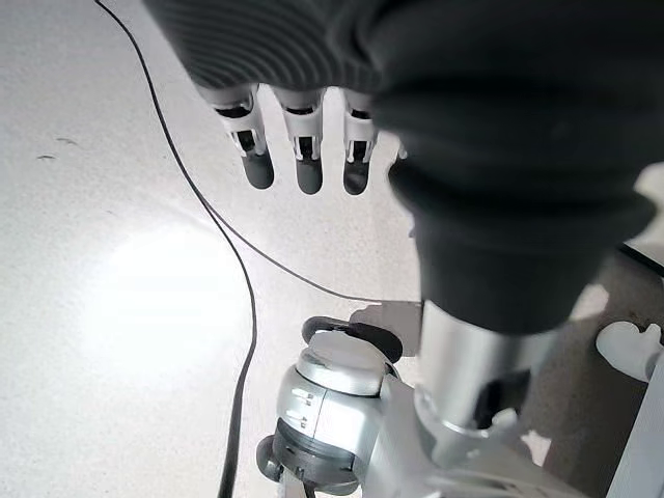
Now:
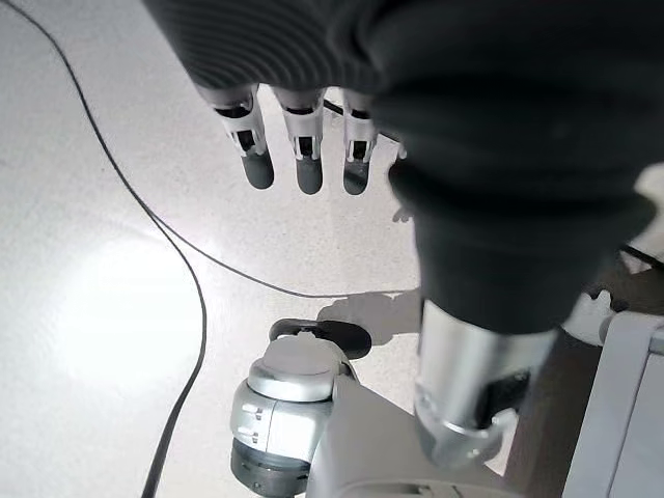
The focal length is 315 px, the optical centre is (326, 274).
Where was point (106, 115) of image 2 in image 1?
[172, 106]
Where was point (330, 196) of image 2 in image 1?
[370, 198]
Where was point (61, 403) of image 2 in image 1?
[104, 372]
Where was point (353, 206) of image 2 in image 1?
[394, 211]
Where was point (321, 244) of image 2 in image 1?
[361, 246]
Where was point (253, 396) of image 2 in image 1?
[303, 382]
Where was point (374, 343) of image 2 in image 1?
[404, 352]
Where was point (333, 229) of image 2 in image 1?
[374, 233]
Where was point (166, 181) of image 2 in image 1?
[220, 172]
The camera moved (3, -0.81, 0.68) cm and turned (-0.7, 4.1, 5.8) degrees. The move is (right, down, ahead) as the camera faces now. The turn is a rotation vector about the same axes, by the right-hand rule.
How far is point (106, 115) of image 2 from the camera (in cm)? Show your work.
Same point in image 1: (172, 106)
Lens distortion: small
With the camera's turn undone = (172, 106) rotated by (0.7, -4.1, -5.8) degrees = (124, 112)
Disparity in x = 124 - 106 = 18 px
Pixels from centre = 124 - 326 = -202 px
Depth = (focal length * move right - pixels from centre * move ahead) / disparity = (315 * 3 - (-202) * 0.68) / 18 = (945 - (-137.36)) / 18 = 1082.36 / 18 = 60.1 cm
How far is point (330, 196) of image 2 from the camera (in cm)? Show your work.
Same point in image 1: (370, 198)
Lens distortion: small
With the camera's turn undone = (370, 198) rotated by (0.7, -4.1, -5.8) degrees = (339, 192)
Disparity in x = 339 - 330 = 9 px, too small to triangulate
Estimated depth ≈ 66.1 cm
